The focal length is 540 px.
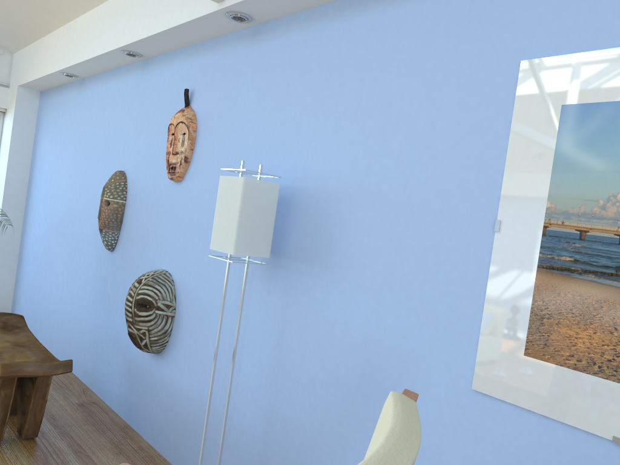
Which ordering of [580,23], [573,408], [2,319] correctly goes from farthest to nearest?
[2,319] → [580,23] → [573,408]

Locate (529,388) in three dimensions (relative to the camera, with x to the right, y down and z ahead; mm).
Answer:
(574, 408, 1403)

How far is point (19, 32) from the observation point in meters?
4.70

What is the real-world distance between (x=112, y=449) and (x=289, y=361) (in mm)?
1310

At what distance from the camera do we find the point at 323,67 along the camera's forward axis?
84.3 inches

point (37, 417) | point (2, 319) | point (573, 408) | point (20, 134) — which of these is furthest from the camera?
point (20, 134)

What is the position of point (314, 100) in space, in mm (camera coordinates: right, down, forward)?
(18, -531, 2166)

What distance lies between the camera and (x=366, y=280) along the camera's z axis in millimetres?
1869

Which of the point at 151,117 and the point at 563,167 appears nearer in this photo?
the point at 563,167

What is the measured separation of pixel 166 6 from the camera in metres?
2.81

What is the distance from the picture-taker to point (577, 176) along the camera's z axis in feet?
4.47

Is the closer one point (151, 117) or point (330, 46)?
point (330, 46)

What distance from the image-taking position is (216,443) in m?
2.45

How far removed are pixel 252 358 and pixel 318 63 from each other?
1.27 m

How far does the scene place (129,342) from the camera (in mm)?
3217

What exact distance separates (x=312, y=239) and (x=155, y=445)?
5.21 feet

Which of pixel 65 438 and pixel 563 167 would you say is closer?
pixel 563 167

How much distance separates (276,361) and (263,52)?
1.38m

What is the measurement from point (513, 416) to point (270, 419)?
1.06 meters

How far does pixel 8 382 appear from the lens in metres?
2.57

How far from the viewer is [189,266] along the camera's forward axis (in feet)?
9.11

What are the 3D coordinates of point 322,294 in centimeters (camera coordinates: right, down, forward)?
(5, 23, 203)

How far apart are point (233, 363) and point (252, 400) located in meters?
0.20
